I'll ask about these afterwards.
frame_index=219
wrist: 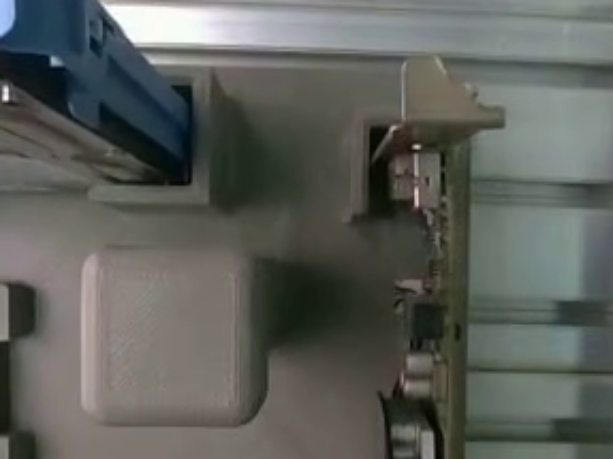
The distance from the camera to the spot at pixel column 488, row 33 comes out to 280 mm.
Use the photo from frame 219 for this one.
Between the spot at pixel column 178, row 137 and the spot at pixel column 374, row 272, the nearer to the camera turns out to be the spot at pixel column 178, row 137.
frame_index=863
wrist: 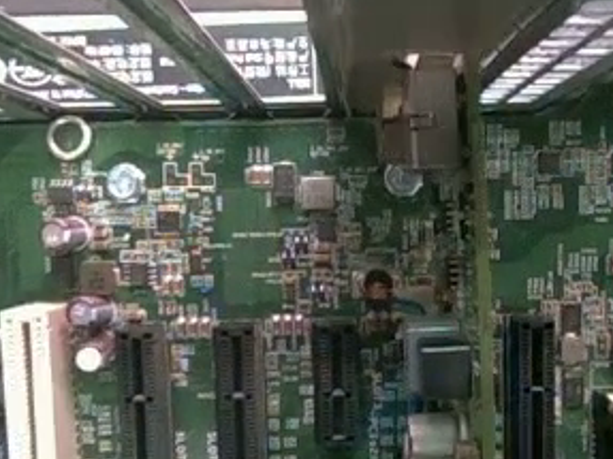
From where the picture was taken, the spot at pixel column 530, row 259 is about 177 mm away.
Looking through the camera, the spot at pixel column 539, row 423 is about 169 mm away.
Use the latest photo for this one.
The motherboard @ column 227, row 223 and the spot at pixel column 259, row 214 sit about 7 mm from each other.
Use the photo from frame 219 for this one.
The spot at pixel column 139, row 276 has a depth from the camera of 135 mm.
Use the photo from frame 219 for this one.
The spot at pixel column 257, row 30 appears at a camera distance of 284 mm.
